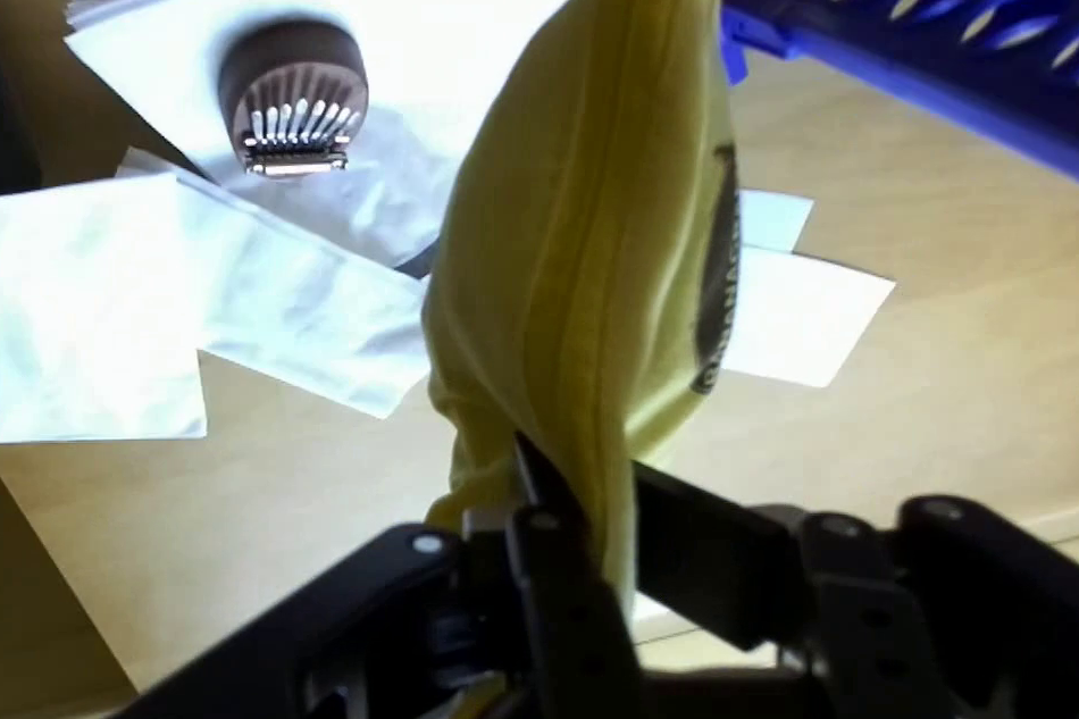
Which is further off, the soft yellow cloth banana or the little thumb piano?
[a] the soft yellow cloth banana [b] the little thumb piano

b

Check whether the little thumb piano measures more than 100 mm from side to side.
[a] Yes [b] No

b

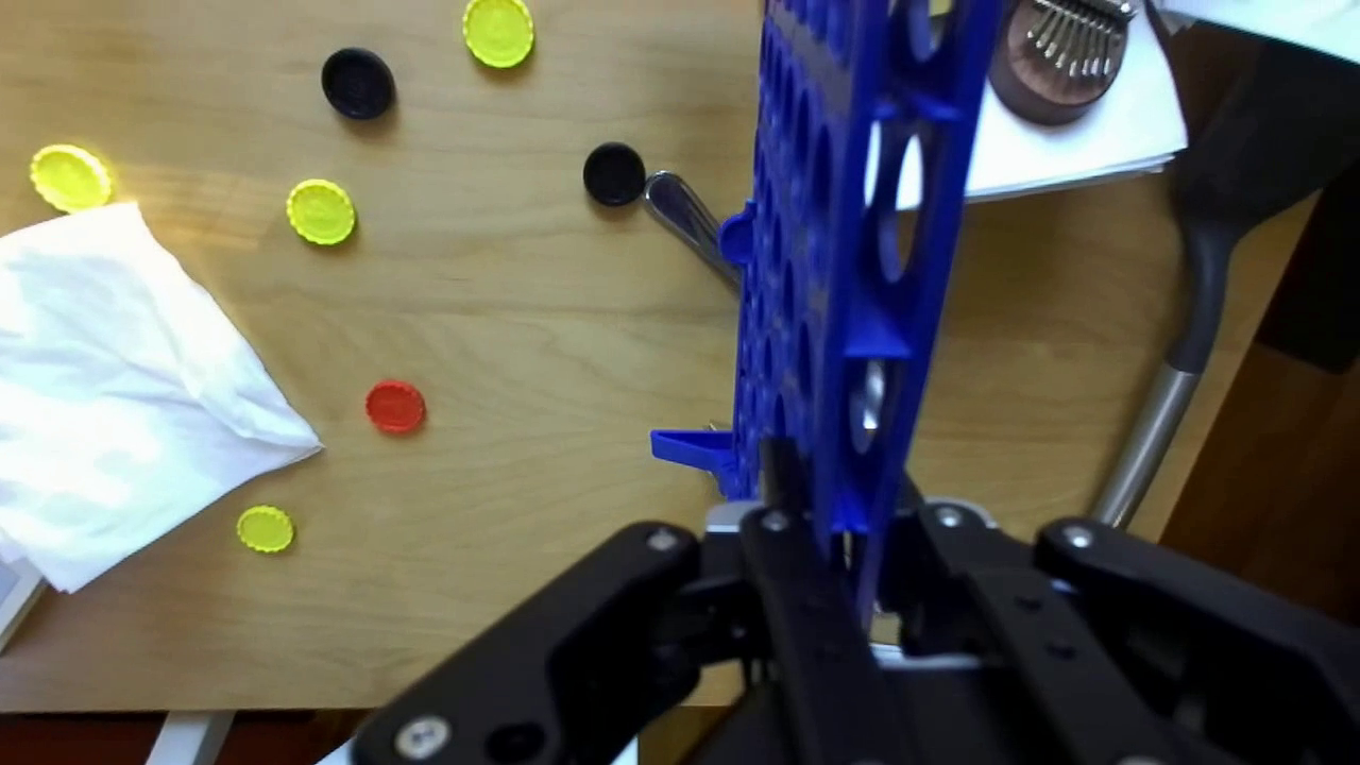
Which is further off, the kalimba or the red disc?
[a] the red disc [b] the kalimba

a

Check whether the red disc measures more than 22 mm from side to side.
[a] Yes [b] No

a

